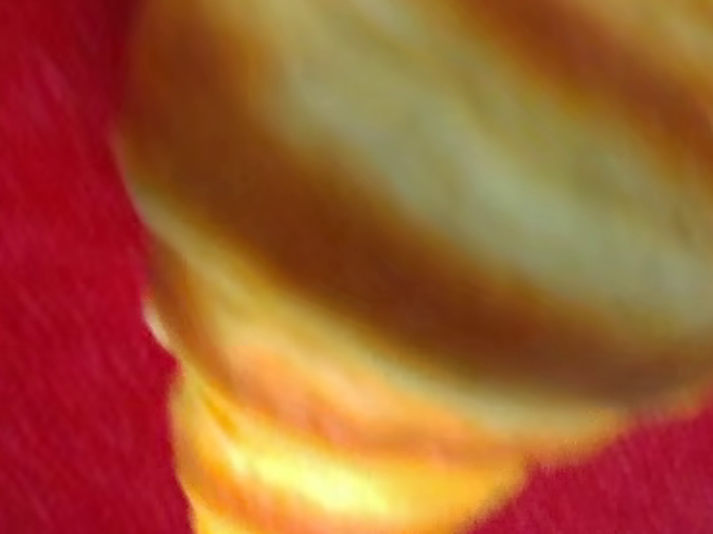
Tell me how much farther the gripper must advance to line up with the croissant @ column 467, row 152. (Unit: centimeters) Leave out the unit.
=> 1.1
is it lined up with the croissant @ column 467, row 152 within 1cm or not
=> Nope.
